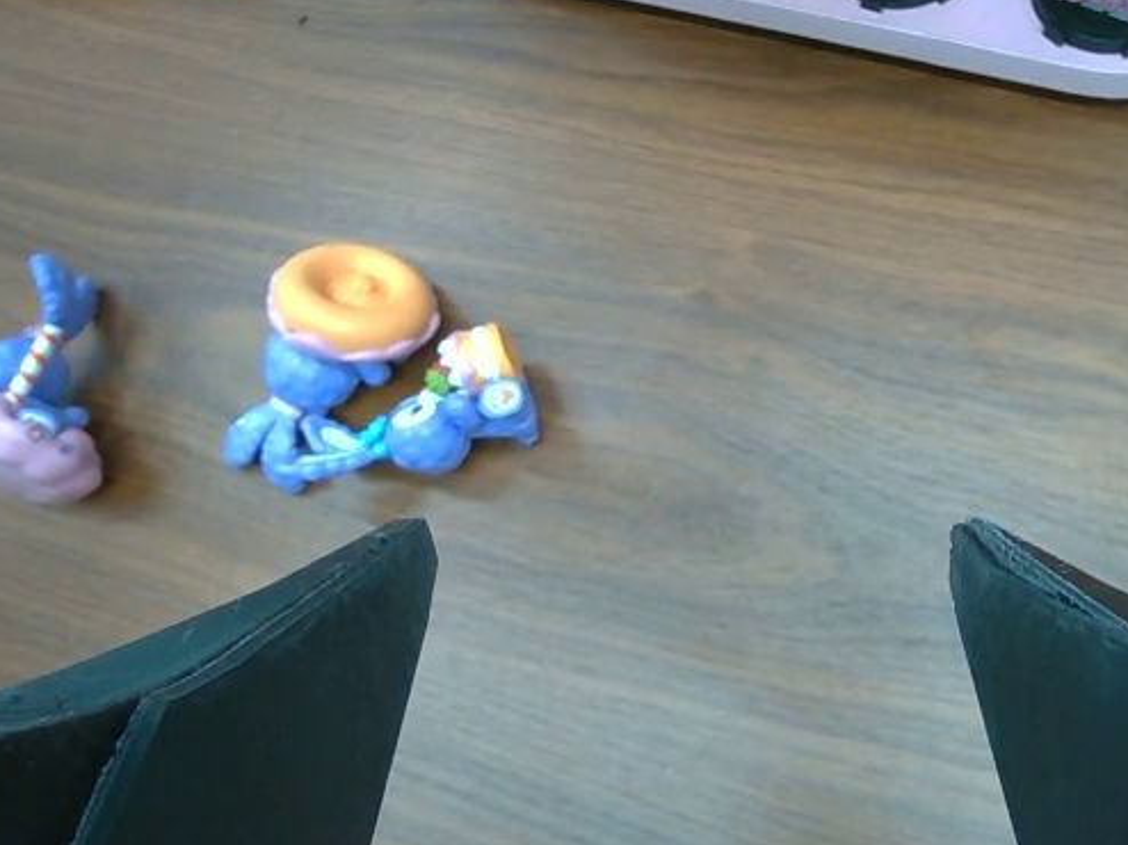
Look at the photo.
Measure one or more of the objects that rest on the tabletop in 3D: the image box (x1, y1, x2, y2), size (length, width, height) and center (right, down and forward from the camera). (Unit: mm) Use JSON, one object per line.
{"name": "blue toy figurine", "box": [263, 324, 541, 491], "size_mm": [98, 41, 37], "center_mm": [-54, 3, 345]}
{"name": "blue toy figurine", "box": [224, 244, 441, 484], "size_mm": [98, 55, 45], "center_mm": [-88, -20, 356]}

